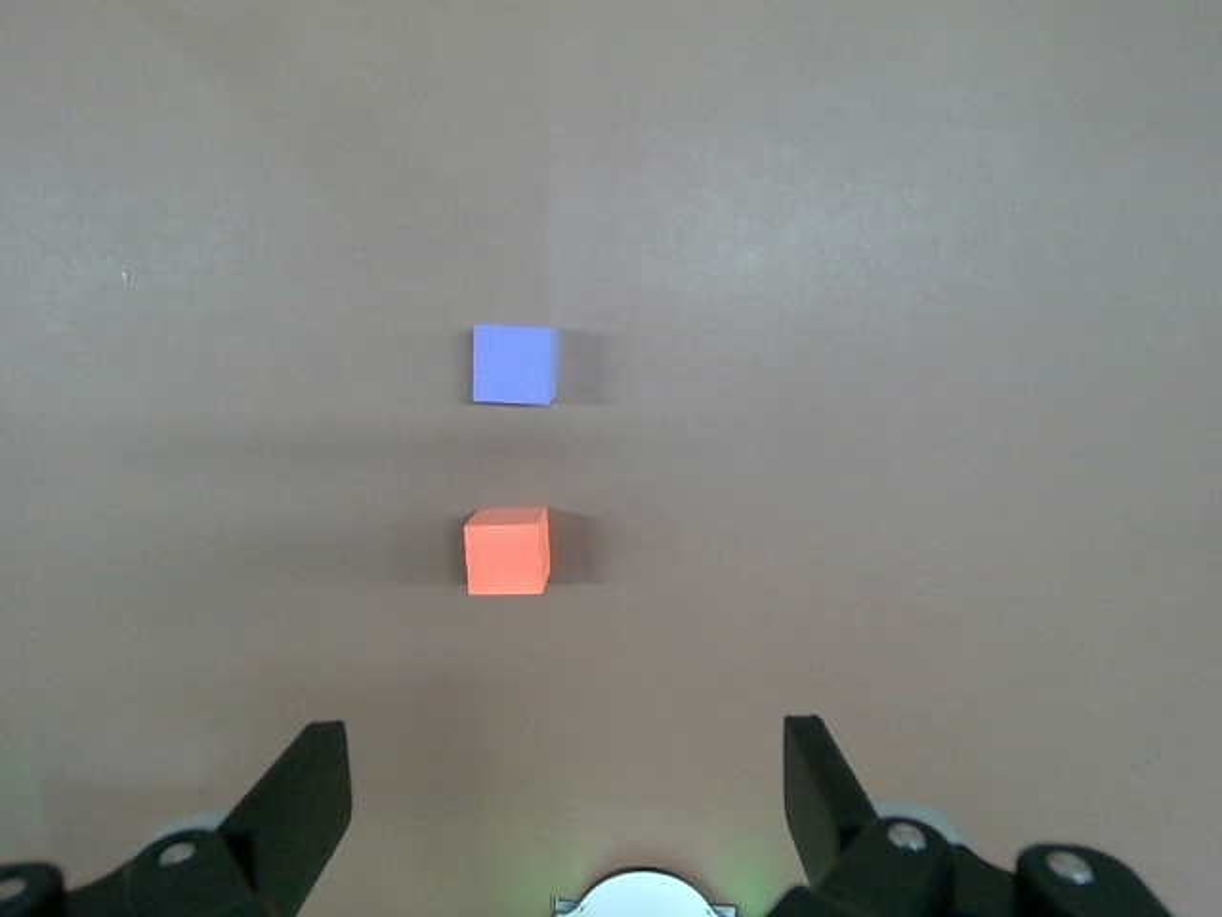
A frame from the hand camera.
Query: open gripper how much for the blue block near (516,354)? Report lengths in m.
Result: 0.065m
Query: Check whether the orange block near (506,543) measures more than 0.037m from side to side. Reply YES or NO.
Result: YES
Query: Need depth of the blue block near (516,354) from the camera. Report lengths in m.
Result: 0.578m
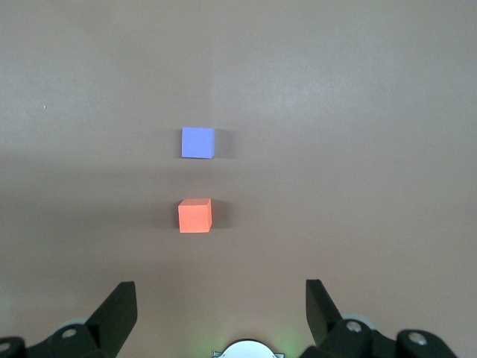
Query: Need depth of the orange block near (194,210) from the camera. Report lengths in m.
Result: 0.609m
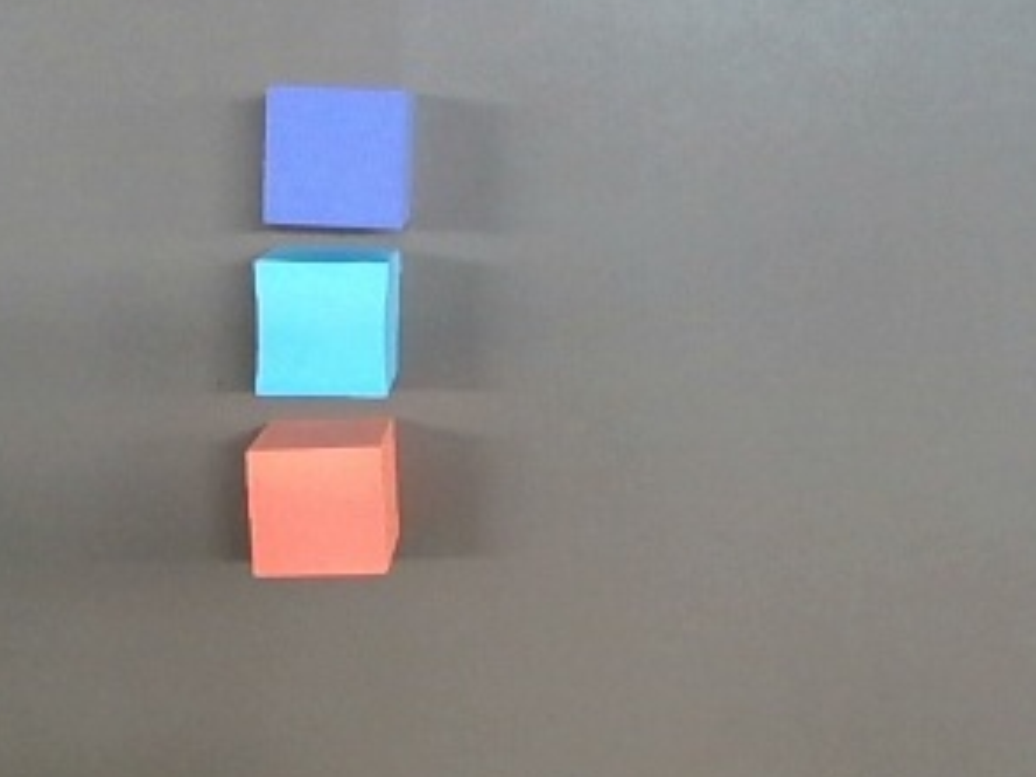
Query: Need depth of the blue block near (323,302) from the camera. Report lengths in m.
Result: 0.608m
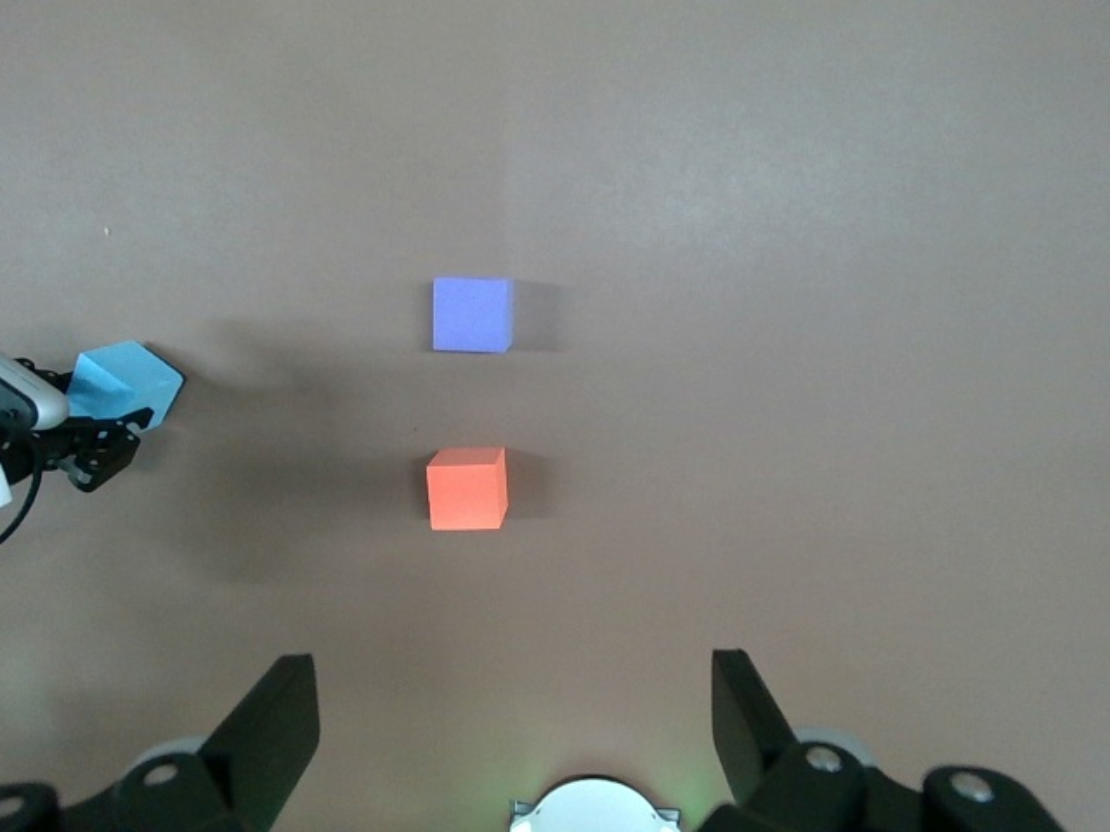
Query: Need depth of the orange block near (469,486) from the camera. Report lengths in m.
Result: 0.593m
